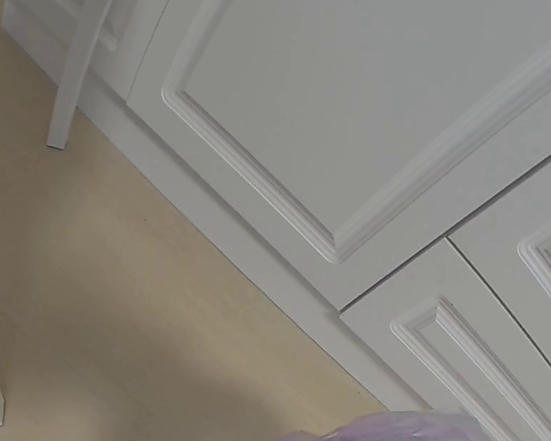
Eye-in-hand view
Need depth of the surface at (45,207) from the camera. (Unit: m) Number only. 0.448
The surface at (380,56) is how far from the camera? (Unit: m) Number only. 0.329
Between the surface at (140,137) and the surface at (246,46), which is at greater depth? surface at (140,137)
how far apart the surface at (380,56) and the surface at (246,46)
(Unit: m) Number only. 0.142
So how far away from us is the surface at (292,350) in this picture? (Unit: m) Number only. 0.492
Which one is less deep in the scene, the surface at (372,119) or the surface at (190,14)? surface at (372,119)
